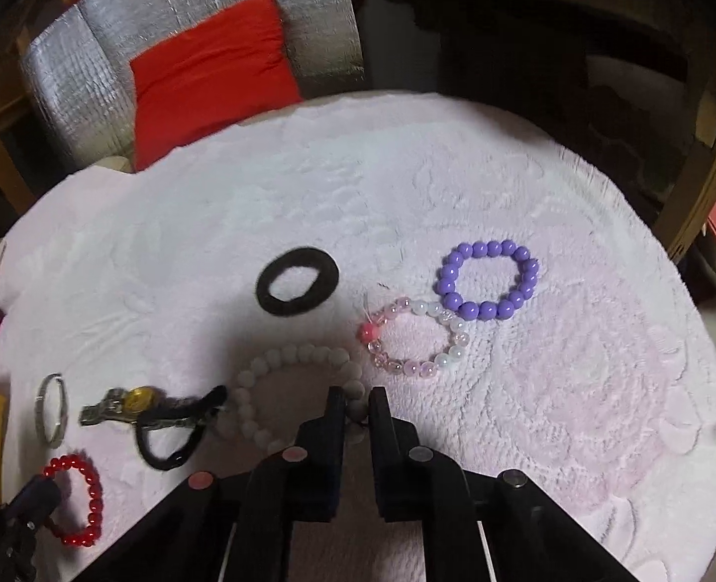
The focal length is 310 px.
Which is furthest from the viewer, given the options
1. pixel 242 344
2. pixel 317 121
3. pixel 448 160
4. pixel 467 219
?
pixel 317 121

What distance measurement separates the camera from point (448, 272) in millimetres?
158

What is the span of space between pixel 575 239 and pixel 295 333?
191 mm

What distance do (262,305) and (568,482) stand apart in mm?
182

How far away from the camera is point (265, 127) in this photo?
14.06 inches

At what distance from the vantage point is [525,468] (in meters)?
0.100

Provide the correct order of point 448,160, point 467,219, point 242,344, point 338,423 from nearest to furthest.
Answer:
1. point 338,423
2. point 242,344
3. point 467,219
4. point 448,160

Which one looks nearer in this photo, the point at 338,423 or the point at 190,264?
the point at 338,423

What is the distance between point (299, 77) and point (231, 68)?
24.0 cm

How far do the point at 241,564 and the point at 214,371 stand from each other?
4.88 inches

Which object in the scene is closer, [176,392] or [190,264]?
[176,392]

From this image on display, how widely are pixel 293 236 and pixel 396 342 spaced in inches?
4.08

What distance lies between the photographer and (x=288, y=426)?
12.6cm

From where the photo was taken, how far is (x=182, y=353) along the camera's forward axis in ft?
0.511

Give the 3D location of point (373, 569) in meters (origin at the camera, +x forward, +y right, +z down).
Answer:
(0.083, 0.007, 0.108)

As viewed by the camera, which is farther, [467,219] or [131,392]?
[467,219]

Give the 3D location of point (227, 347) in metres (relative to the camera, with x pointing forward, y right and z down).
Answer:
(0.156, -0.071, 0.030)

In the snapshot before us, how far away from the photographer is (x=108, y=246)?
0.262m

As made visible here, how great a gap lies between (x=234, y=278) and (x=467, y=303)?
14.0 cm

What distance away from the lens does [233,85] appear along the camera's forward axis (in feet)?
1.646

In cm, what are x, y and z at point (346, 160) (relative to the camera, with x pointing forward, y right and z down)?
(25.5, -1.0, -11.6)

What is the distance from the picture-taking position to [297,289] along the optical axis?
0.565 ft

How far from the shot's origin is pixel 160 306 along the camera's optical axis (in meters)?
0.181
